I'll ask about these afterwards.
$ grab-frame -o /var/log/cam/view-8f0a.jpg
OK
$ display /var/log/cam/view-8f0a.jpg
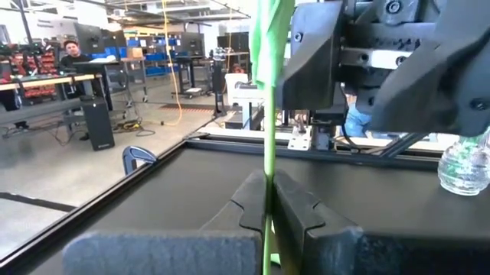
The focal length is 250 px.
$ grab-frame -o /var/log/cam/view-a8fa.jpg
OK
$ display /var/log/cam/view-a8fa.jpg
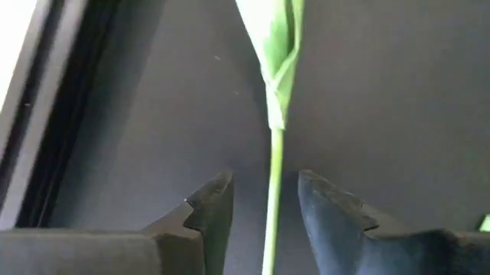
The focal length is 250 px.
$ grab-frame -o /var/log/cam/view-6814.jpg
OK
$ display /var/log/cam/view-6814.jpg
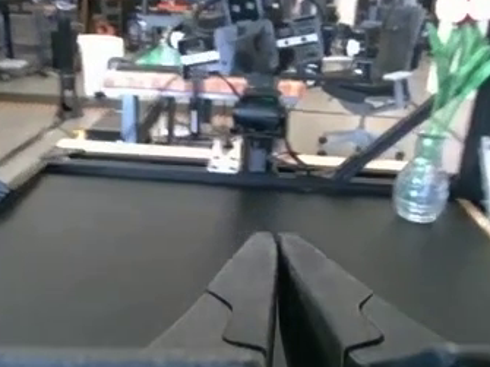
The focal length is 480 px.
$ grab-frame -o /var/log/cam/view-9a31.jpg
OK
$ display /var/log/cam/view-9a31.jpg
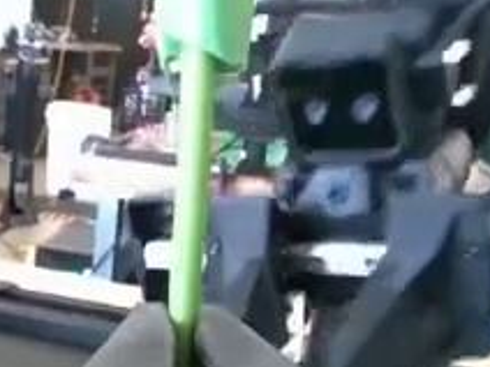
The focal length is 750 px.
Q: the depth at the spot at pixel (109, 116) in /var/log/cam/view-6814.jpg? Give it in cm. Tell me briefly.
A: Estimated at 262.6cm.
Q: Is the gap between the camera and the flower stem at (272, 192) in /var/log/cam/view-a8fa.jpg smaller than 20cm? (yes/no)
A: yes
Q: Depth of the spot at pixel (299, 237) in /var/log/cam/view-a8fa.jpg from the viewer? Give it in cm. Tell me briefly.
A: Maybe 11.0cm.
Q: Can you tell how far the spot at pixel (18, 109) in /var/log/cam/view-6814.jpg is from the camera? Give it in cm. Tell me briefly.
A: That's 444.1cm.
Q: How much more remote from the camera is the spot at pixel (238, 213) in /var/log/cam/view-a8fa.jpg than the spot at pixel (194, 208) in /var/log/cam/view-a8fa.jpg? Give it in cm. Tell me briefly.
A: The spot at pixel (238, 213) in /var/log/cam/view-a8fa.jpg is farther by 4.1cm.
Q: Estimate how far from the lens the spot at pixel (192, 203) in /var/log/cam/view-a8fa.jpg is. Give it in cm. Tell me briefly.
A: Close to 7.2cm.
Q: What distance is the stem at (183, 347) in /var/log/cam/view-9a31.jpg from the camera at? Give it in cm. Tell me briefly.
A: Its depth is about 9.3cm.
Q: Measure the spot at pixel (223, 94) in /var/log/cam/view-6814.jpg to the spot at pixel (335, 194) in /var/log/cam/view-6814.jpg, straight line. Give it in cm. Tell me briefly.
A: Approximately 110.1cm.
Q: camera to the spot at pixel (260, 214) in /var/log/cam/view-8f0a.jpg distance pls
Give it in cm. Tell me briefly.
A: The depth is 6.6cm.
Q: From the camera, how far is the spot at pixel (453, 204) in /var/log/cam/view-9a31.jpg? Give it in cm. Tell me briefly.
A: Depth: 24.9cm.
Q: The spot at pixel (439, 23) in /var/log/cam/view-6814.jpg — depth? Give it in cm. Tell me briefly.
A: 59.9cm.
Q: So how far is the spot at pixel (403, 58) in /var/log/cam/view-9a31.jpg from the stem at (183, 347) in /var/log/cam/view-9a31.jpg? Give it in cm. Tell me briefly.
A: Straight line: 20.0cm.
